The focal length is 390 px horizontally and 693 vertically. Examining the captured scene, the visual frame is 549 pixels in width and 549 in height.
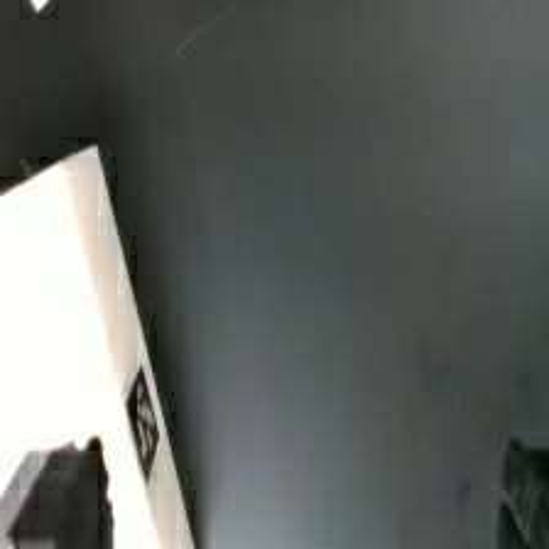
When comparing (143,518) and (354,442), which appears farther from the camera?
(354,442)

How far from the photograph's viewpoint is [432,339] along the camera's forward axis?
0.558 ft

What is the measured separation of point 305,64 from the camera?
0.150 metres

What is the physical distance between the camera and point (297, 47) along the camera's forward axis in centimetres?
14.9

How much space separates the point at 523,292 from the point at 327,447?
9.3 centimetres

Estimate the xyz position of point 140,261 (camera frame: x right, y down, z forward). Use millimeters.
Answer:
(-56, -2, 158)

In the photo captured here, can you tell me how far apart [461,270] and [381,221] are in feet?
0.124

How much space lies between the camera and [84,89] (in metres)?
0.147

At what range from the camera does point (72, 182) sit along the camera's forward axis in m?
0.133

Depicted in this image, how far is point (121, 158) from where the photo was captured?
0.152 m

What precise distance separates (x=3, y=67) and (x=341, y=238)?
0.443 ft

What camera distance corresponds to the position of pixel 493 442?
17.9cm

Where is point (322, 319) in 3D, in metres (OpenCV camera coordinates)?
(0.019, 0.012, 0.166)

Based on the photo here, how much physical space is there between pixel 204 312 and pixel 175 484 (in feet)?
0.147

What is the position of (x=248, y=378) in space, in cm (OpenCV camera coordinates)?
(-1.3, 2.7, 16.9)

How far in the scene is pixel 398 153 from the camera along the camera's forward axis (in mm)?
157

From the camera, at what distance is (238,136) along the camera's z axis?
6.02 inches

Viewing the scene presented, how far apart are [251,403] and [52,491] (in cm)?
10.5

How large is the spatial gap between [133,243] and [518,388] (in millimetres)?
172
